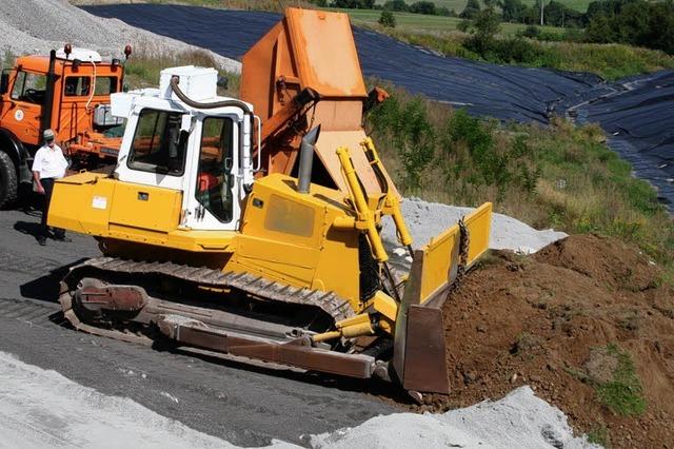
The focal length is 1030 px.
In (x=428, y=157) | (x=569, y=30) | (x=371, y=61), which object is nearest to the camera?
(x=428, y=157)

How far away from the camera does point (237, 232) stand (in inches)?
412

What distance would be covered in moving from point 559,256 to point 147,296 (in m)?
5.40

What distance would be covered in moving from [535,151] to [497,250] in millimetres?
14098

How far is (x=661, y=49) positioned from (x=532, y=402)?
60365 mm

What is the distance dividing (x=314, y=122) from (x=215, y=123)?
2720 mm

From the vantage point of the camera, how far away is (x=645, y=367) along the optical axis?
9.39 m

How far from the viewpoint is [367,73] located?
106ft

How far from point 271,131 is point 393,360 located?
396cm

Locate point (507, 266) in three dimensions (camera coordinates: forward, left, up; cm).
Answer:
(1170, -193, -47)

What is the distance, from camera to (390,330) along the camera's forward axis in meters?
9.67

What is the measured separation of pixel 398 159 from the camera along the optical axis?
20406 mm

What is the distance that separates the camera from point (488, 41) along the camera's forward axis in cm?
5544

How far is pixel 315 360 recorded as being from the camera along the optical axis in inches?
380

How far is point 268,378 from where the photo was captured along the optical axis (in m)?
10.0

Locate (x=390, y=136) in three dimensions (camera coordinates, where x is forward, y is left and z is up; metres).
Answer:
(21.50, -1.11, 1.84)

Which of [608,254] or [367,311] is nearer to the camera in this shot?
[367,311]

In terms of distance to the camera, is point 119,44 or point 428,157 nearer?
point 428,157

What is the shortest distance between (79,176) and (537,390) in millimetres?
5190

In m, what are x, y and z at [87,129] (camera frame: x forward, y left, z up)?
(16.19, 3.91, 1.50)

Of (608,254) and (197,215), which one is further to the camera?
(608,254)

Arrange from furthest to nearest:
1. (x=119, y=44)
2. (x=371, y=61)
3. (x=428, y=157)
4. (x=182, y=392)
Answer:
(x=371, y=61) → (x=119, y=44) → (x=428, y=157) → (x=182, y=392)

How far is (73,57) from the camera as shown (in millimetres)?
16219
